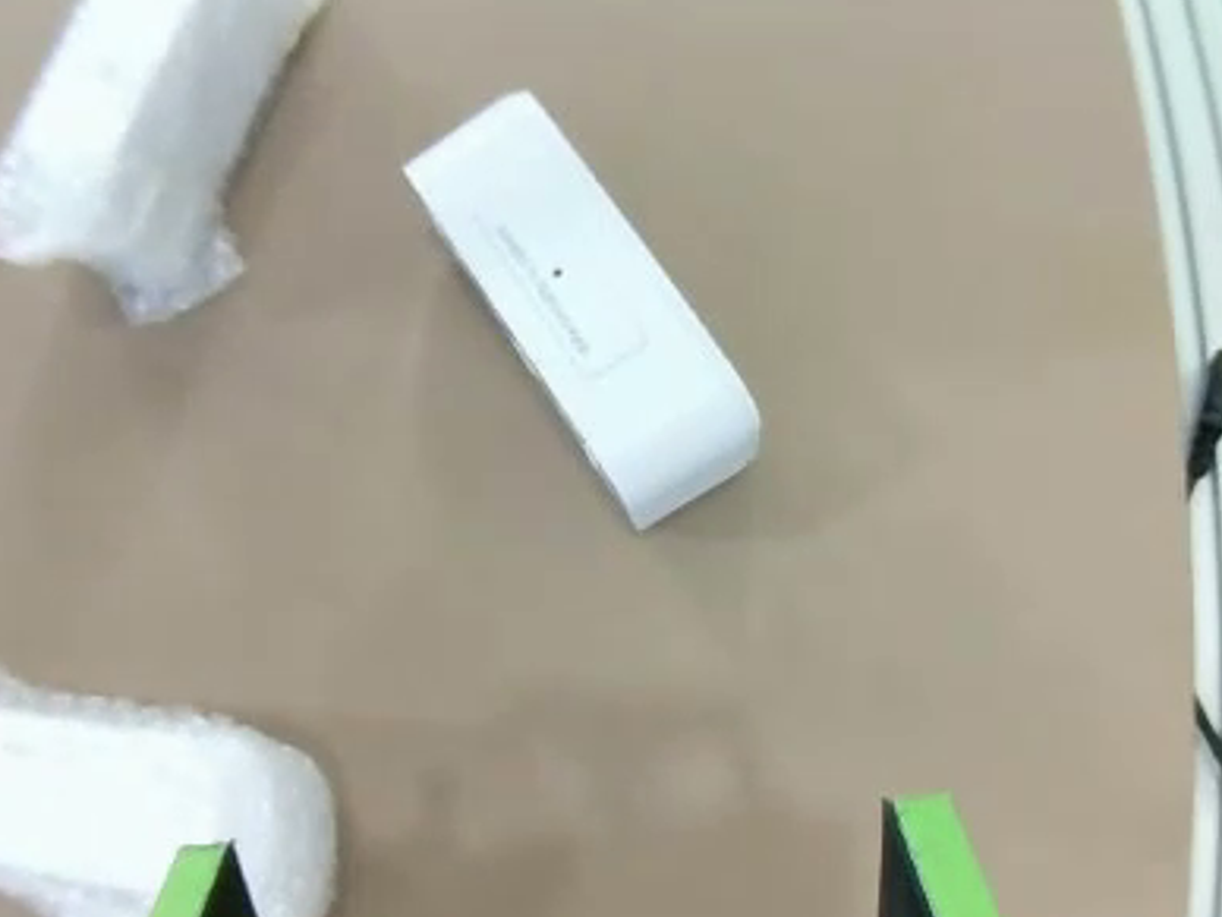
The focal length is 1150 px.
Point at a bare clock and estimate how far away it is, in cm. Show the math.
Position in the image: (584, 307)
Edge pixels: (519, 352), (658, 259)
Size in the image = sqrt((658 - 519)^2 + (352 - 259)^2) = 167 px
Real size: about 4.9 cm
Distance from the camera = focal length * real size / size in the image = 1150 * 4.9 / 167 = 33.7 cm
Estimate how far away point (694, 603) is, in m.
0.379
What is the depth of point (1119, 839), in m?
0.349
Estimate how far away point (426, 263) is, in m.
0.413
